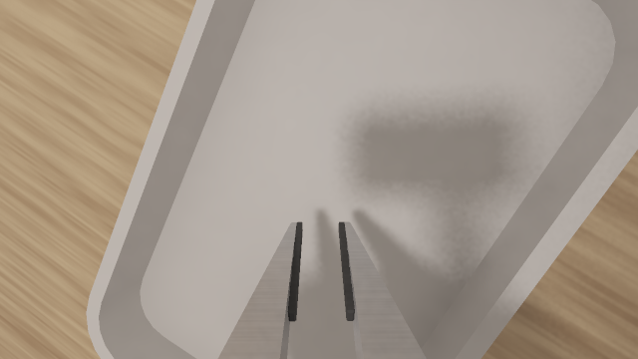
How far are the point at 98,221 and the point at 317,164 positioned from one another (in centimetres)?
13.9

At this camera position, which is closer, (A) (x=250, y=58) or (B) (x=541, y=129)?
(B) (x=541, y=129)

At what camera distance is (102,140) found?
16.9 centimetres

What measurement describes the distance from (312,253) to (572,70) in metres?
0.133

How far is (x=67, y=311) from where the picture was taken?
190mm

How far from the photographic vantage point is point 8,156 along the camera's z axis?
0.605 feet

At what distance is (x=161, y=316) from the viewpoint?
0.563ft

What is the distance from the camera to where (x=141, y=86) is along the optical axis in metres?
0.159

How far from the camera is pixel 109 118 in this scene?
0.544ft

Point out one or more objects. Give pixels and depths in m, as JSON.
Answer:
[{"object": "tray", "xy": [377, 147], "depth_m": 0.135}]

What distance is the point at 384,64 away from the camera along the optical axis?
13.0 cm

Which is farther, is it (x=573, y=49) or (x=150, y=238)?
(x=150, y=238)

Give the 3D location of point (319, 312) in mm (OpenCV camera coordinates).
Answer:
(0, 67, 151)

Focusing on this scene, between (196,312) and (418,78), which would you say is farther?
(196,312)

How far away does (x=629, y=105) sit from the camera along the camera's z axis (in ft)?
0.313

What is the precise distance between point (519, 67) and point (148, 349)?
0.740ft

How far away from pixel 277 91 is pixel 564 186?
12.1 centimetres

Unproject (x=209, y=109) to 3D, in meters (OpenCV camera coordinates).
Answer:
(-0.054, -0.035, 0.148)
